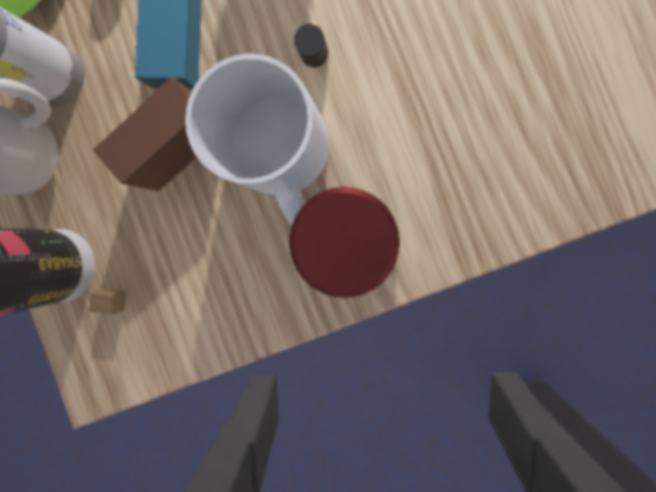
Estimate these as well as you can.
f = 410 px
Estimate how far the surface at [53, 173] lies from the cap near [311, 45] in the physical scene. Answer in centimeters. The straight-line distance between the cap near [311, 45] and the surface at [53, 173] is 26.4 centimeters.
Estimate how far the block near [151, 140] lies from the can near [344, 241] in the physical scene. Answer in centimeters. The straight-line distance between the can near [344, 241] and the block near [151, 140] is 18.7 centimeters.
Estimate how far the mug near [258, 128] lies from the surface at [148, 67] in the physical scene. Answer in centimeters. The straight-line distance between the surface at [148, 67] and the mug near [258, 128] is 10.1 centimeters.
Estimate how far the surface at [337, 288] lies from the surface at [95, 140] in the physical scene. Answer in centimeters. The straight-line distance between the surface at [95, 140] and the surface at [337, 288] is 29.2 centimeters.
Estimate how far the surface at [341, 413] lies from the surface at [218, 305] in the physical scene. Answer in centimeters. The straight-line distance between the surface at [218, 305] and the surface at [341, 413] is 80.3 centimeters.
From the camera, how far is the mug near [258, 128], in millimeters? The distance from the camera to the mug near [258, 128] is 366 millimeters.
